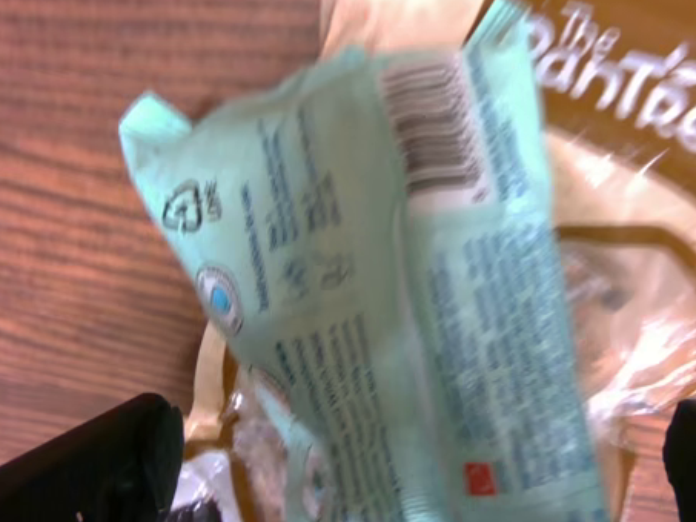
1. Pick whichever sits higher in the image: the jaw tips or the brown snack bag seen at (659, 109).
The brown snack bag seen at (659, 109) is higher in the image.
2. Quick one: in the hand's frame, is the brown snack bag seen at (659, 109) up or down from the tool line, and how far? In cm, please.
Move 4.7 cm up.
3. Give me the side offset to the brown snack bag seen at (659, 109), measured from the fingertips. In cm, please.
6.5 cm right, roughly.
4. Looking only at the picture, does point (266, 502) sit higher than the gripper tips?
No.
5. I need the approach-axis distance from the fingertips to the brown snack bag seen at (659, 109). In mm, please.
About 63 mm.
